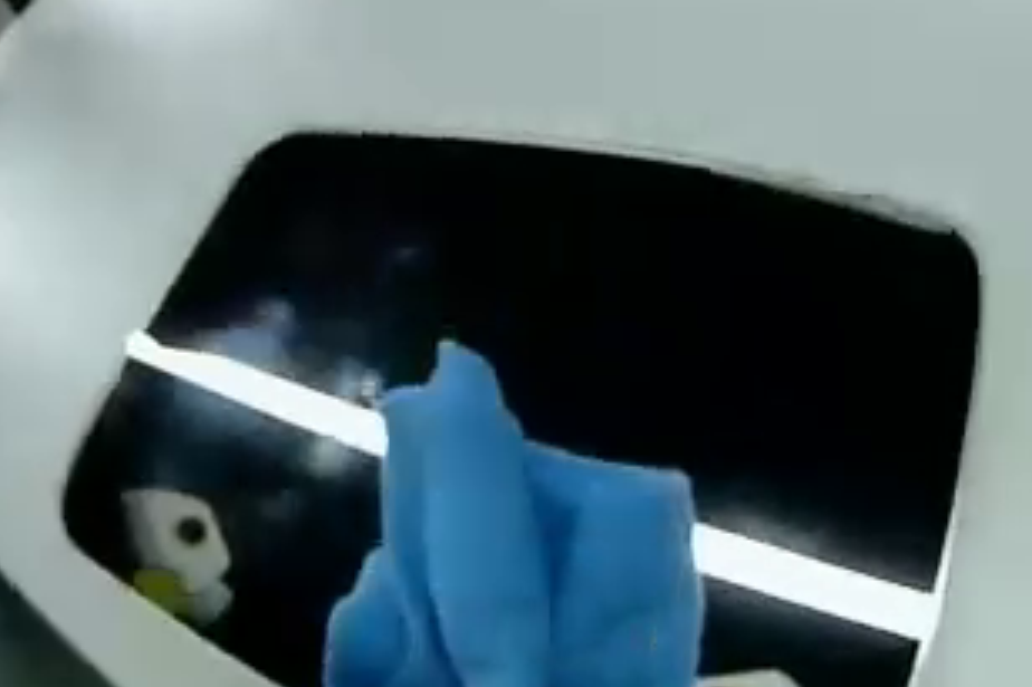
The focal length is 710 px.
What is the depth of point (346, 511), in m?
0.162
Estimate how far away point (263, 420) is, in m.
0.182
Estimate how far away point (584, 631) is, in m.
0.111
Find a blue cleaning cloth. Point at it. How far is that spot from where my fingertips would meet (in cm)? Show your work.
Where the fingertips would meet: at (534, 685), depth ≈ 12.8 cm
Blue cleaning cloth: at (527, 584), depth ≈ 11.1 cm
Ahead = object depth - fingertip depth = 11.1 - 12.8 = -1.7 cm
Right of the fingertips ≈ -0.3 cm
Down from the fingertips ≈ -2.5 cm
Straight-line distance = √(ahead² + right² + down²) = √((-1.7)² + (-0.3)² + (-2.5)²) = 3.0 cm
